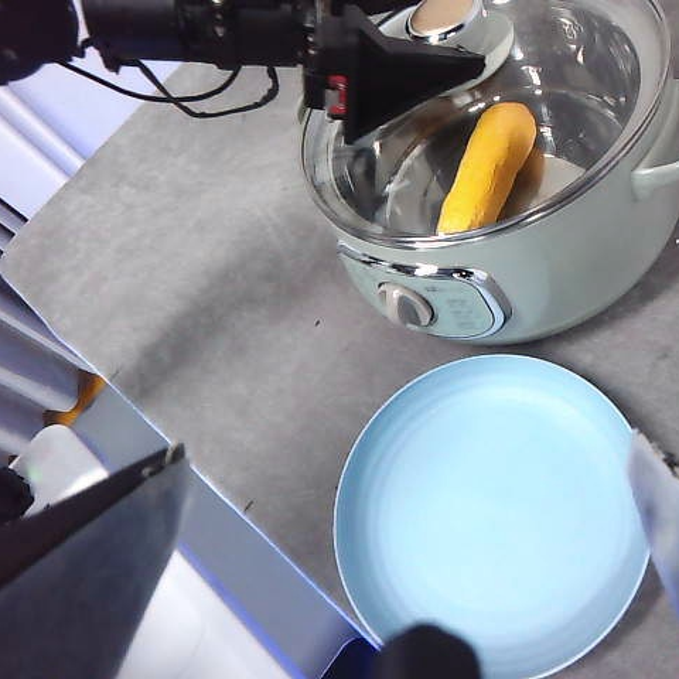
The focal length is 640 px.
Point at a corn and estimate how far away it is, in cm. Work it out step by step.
Position in the image: (487, 167)
Edges: (461, 159), (512, 185)
Apparent span = √((512 - 461)² + (185 - 159)²) = 57 px
Physical span ≈ 4.0 cm
Depth = focal length × physical span / apparent span = 640 × 4.0 / 57 = 44.9 cm
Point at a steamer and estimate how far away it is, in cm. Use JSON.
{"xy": [546, 269], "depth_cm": 37.1}
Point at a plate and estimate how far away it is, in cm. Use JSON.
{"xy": [492, 512], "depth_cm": 40.4}
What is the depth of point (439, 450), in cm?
43.9
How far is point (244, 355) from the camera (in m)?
0.559
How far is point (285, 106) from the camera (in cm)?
72.5
